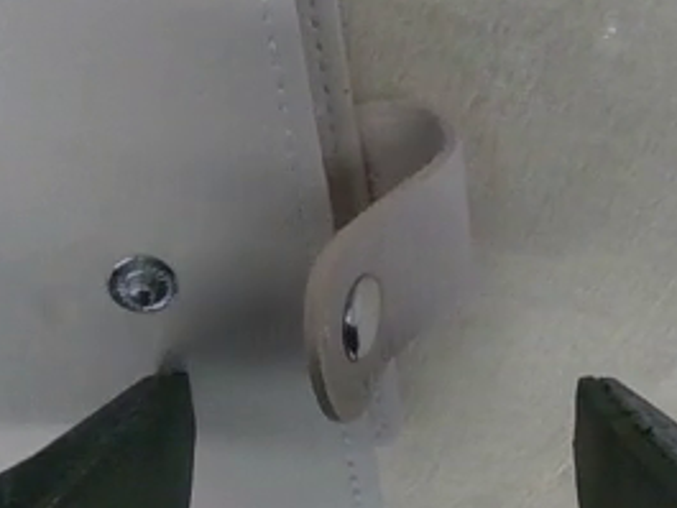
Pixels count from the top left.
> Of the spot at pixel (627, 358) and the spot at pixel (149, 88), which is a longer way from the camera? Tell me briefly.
the spot at pixel (627, 358)
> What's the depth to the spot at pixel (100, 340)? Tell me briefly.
Approximately 15.0 centimeters.
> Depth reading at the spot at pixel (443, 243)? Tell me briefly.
Close to 14.1 centimeters.
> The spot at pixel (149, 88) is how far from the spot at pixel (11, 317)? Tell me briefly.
roughly 4.0 centimeters
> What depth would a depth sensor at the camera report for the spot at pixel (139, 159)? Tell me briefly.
Roughly 13.3 centimeters from the viewpoint.
